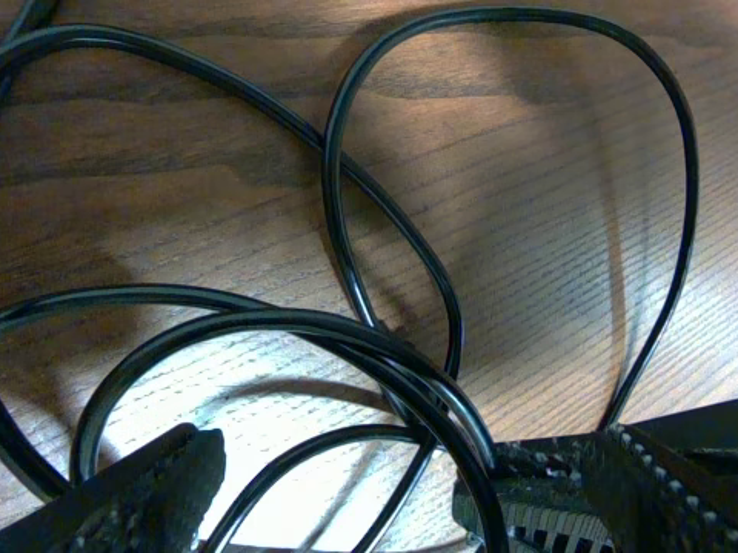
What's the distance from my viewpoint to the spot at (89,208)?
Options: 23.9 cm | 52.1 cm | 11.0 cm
11.0 cm
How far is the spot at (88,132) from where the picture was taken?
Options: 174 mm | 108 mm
108 mm
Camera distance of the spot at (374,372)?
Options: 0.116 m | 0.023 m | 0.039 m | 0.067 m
0.116 m
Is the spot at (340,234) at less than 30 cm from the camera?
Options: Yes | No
Yes
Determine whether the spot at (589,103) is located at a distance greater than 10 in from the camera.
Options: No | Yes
No
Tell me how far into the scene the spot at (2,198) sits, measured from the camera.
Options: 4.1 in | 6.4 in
4.1 in
